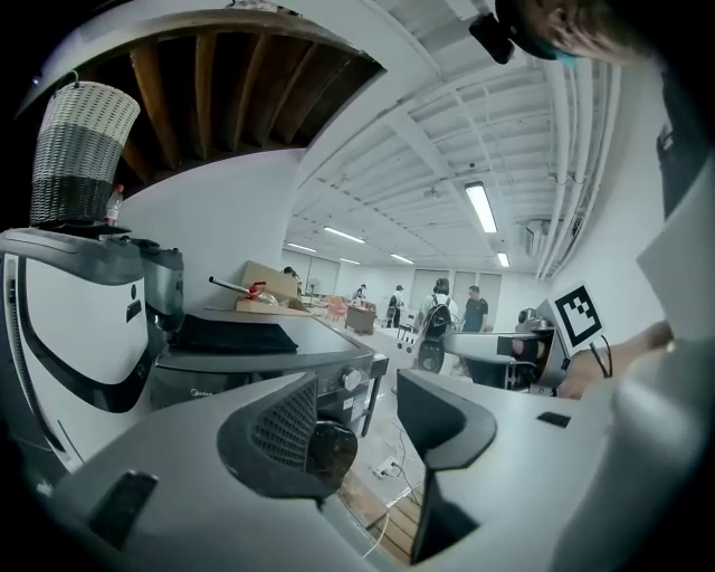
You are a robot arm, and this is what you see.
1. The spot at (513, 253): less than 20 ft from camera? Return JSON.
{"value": true}
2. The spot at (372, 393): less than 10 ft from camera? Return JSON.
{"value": true}
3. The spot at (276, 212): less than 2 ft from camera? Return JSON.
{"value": false}
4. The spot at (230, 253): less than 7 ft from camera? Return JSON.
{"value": true}
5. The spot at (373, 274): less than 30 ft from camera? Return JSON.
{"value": true}
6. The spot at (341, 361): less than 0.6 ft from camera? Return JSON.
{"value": false}
